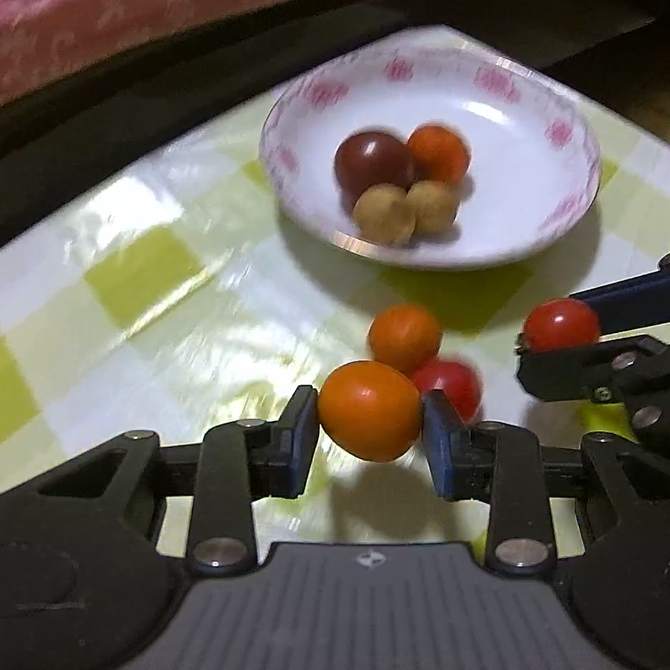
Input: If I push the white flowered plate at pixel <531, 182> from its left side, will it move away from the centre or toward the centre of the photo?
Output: Away from the centre.
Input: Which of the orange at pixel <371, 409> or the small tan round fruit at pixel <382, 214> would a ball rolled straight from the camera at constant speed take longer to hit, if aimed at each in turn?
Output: The small tan round fruit.
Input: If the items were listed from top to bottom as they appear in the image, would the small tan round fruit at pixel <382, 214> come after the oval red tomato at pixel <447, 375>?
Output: No.
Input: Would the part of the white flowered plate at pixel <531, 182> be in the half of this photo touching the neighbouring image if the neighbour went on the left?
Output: No.
